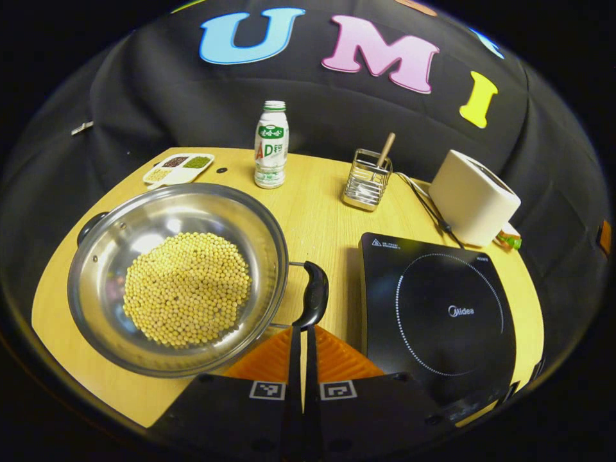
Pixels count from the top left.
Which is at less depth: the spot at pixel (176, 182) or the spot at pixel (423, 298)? the spot at pixel (423, 298)
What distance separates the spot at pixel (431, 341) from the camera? Roughly 15.0 centimeters from the viewpoint.
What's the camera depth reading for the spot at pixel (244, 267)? It's roughly 23.7 centimeters from the lens.
